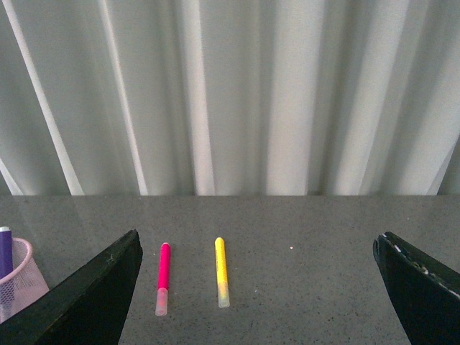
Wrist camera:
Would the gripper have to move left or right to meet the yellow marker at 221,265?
left
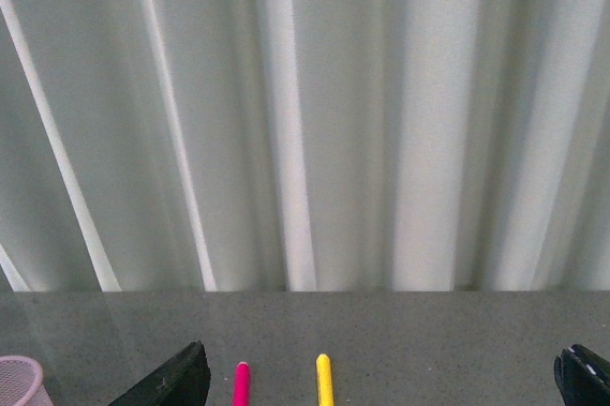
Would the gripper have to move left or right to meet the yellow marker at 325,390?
left
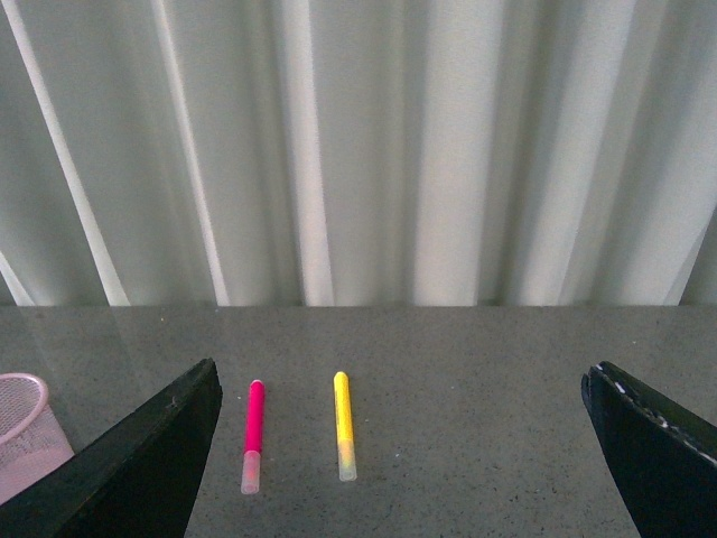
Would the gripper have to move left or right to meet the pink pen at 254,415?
left
